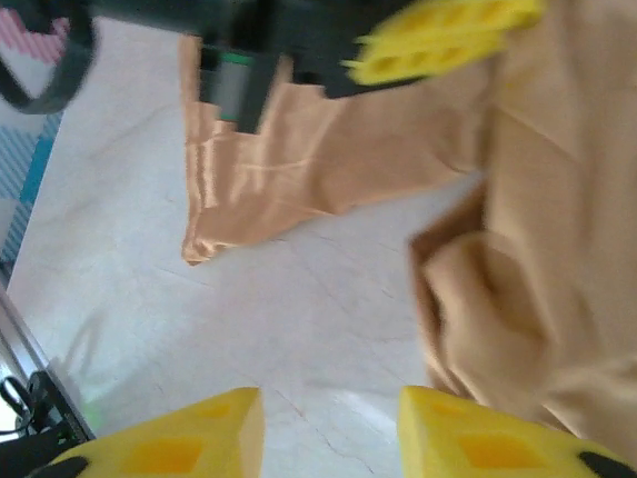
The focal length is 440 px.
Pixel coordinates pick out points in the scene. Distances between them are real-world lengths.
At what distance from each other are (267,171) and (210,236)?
6.1 centimetres

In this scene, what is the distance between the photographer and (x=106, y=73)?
43.5 cm

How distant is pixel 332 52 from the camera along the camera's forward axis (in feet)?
0.351

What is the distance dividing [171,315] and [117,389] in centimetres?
9.3

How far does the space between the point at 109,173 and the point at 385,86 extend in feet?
1.137

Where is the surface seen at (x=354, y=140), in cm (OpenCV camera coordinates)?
(2.0, -5.6, 25.0)

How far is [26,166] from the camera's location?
1.802ft

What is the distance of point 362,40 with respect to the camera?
0.341 feet

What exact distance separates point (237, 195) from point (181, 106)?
0.108 meters

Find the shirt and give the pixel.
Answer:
(573,255)

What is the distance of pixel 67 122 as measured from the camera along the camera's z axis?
0.472 metres

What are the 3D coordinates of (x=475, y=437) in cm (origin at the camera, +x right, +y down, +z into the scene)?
(2.5, 3.2, 7.0)

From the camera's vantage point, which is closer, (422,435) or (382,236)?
(422,435)

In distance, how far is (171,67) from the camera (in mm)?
369

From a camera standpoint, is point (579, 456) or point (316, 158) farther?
point (316, 158)

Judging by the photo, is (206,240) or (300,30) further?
(206,240)

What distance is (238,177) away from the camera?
0.994 ft

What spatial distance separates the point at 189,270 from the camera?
1.061ft
